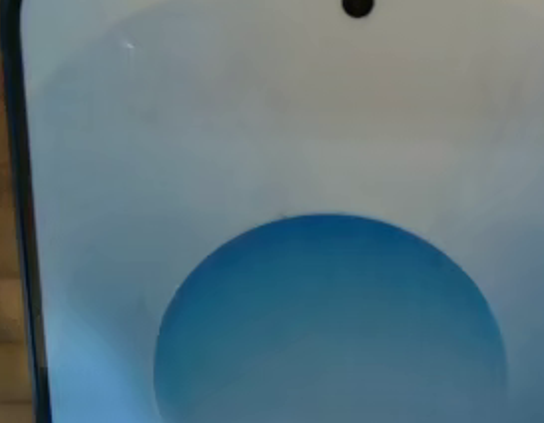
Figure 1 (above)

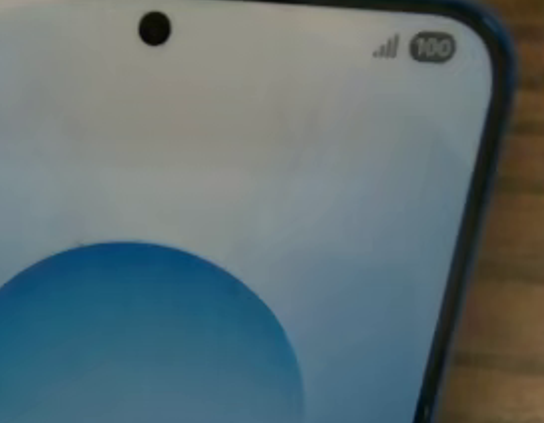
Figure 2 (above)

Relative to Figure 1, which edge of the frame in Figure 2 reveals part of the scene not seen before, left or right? Right
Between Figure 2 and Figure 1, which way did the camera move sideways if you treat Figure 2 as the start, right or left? Left
